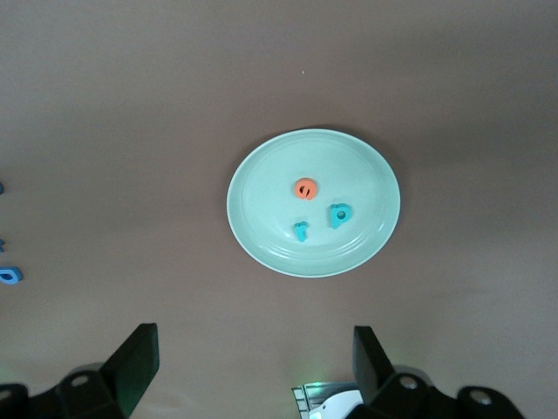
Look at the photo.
Point x=332, y=405 is at a depth of 0.602 metres.
The distance between the camera and point x=534, y=391 comes out to 0.588 metres.
Out of point x=260, y=386 and point x=164, y=244, closest to the camera is point x=164, y=244.
A straight line from point x=275, y=223 to point x=534, y=391 would be 0.565 metres long.
